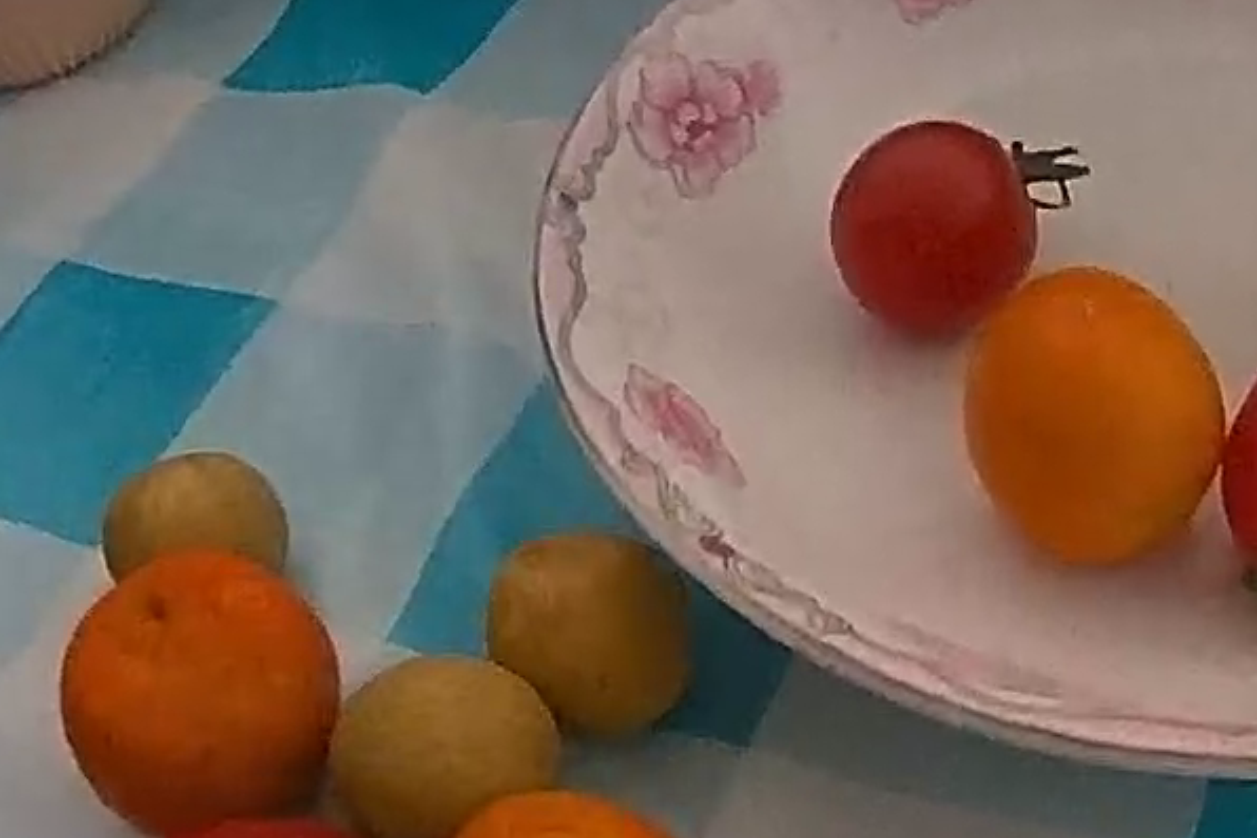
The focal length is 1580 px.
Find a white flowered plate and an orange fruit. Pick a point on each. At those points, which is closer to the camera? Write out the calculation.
White flowered plate: at (1207, 17), depth ≈ 24.0 cm
Orange fruit: at (199, 684), depth ≈ 18.6 cm
Comparison: 18.6 < 24.0
Answer: orange fruit
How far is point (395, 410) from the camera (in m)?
0.25
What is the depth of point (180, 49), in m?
0.34
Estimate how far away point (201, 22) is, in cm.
34.1
